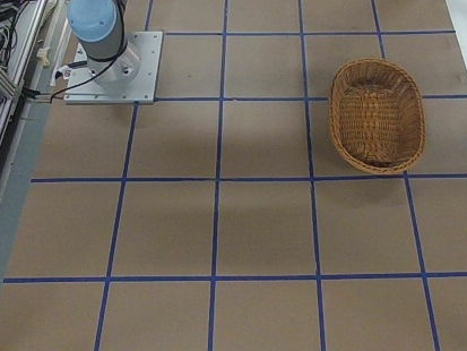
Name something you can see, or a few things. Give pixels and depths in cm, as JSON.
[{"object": "woven wicker basket", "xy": [383, 96], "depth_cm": 116.2}]
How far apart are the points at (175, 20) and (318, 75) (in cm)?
48.8
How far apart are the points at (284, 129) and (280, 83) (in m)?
0.154
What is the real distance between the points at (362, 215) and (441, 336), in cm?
29.5
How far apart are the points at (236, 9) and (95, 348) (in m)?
0.997
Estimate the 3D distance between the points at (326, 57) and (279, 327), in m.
0.745
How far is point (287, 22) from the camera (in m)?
1.327
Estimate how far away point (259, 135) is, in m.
1.127
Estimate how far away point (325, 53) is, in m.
1.263
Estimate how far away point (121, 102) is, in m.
1.178
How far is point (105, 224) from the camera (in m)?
1.007
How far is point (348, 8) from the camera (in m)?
1.350
